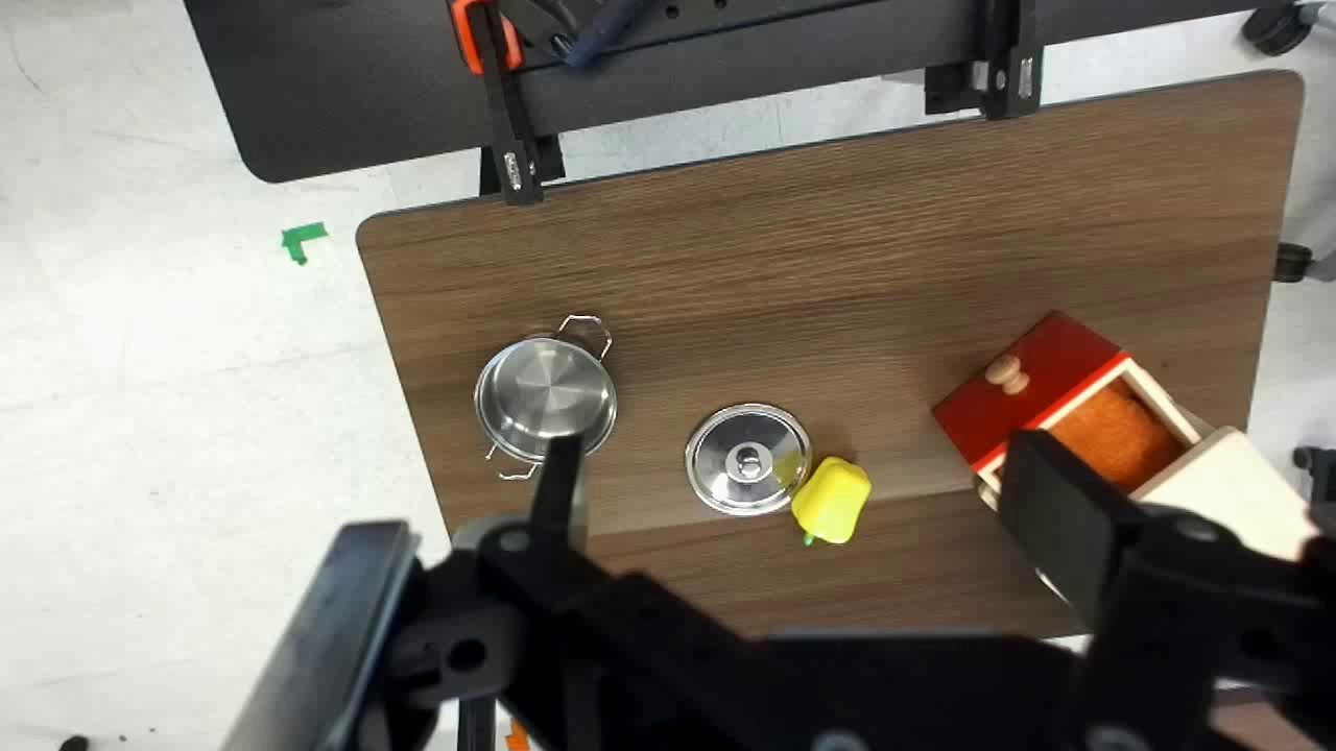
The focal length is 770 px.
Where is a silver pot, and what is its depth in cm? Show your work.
Position in the image: (548, 391)
Edge pixels: (479, 419), (612, 380)
Size in pixels = sqrt((612 - 479)^2 + (419 - 380)^2) = 139 px
True size: about 10.1 cm
Depth = focal length * true size / size in pixels = 770 * 10.1 / 139 = 55.9 cm
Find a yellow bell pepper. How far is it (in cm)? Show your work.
Position in the image: (832, 500)
Edge pixels: (810, 543), (846, 459)
Size in pixels = sqrt((846 - 810)^2 + (543 - 459)^2) = 91 px
True size: about 7.0 cm
Depth = focal length * true size / size in pixels = 770 * 7.0 / 91 = 59.2 cm
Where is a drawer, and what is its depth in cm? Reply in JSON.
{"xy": [1032, 389], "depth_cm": 51.8}
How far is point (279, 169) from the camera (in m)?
0.458
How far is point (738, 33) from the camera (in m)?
0.430
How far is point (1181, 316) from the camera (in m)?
0.545
